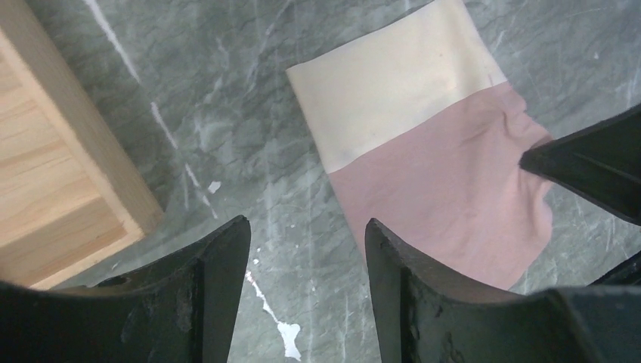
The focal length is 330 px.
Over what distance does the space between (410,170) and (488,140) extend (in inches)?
2.90

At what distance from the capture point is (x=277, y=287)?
0.787 ft

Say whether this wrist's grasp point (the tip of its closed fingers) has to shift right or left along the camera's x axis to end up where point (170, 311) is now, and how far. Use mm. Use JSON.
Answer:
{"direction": "left", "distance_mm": 26}

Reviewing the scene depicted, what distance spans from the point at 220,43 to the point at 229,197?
98 millimetres

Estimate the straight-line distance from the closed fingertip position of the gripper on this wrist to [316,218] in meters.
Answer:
0.09

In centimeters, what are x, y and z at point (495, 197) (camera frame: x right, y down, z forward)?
(15.0, 1.1, 27.6)

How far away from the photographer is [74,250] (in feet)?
0.64

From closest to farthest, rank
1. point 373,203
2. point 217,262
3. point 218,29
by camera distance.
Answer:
point 217,262 → point 218,29 → point 373,203

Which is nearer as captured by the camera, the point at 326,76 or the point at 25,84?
the point at 25,84

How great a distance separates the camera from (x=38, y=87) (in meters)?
0.14

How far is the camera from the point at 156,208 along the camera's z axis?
199 millimetres

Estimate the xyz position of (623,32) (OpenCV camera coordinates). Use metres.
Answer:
(0.264, -0.131, 0.281)

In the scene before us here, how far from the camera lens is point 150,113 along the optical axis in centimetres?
19.8

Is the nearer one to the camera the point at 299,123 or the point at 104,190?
the point at 104,190

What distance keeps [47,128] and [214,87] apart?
95 millimetres

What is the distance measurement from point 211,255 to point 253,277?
0.14m

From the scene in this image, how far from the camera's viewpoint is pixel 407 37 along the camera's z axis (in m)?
0.23

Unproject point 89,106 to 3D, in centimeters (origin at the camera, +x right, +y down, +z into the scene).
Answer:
(-13.0, -4.4, 18.2)

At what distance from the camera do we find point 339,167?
236 millimetres

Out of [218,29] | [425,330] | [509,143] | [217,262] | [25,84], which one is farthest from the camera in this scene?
[509,143]

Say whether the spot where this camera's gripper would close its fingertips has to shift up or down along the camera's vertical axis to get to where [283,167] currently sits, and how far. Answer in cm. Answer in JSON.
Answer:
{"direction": "up", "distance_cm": 2.9}

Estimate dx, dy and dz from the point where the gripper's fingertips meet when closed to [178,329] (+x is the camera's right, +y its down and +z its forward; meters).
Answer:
(-0.026, 0.016, -0.075)

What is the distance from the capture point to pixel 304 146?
0.23 meters

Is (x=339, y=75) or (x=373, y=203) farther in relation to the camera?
(x=373, y=203)

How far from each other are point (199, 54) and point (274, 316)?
0.19 m

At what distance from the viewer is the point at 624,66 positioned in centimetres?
28.9

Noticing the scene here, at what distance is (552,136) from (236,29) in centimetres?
27.2
